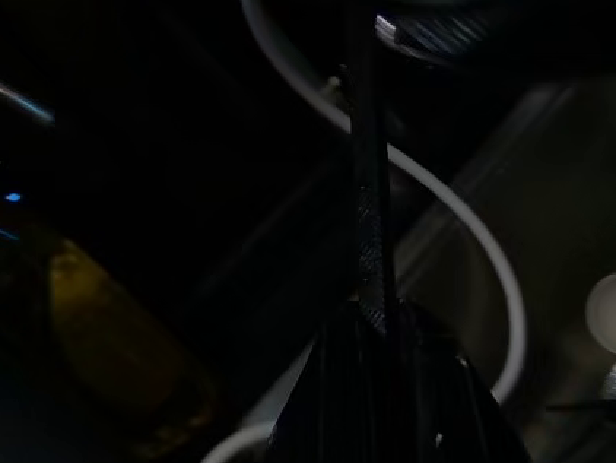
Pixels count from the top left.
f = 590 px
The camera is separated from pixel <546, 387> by 48.7 cm.
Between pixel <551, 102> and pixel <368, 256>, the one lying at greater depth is pixel <551, 102>.
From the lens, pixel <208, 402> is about 43.3 cm away.
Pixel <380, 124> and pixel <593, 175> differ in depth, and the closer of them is pixel <380, 124>.
